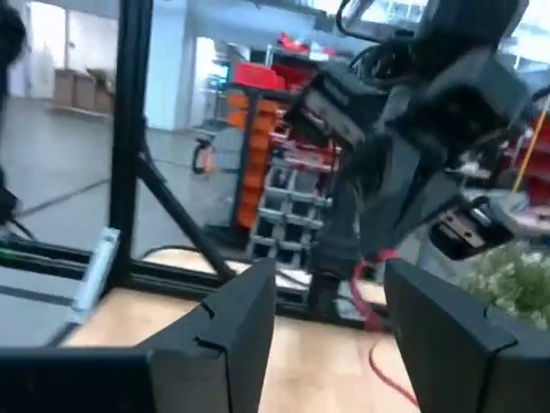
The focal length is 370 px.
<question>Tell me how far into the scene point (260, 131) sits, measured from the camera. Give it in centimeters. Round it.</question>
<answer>246 centimeters</answer>
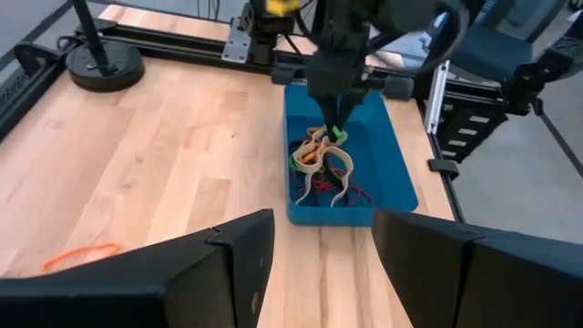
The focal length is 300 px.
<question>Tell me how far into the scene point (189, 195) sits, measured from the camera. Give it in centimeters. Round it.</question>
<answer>44 centimeters</answer>
